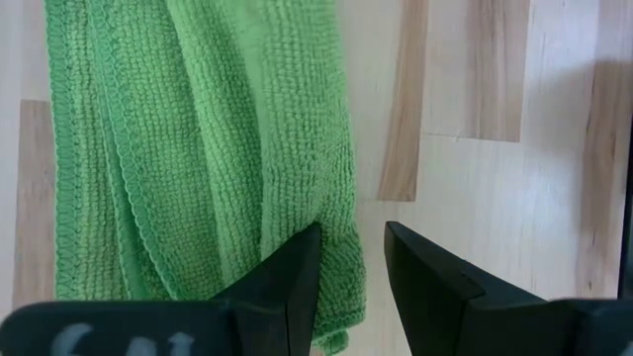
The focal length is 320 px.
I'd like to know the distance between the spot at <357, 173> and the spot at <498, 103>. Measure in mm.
approx. 63 mm
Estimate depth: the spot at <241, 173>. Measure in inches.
approx. 4.2 in
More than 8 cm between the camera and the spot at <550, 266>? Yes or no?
yes
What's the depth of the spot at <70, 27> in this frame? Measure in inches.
approx. 3.9 in
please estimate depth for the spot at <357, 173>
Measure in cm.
approx. 11.6 cm
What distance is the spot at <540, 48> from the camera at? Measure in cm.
approx. 12.5 cm
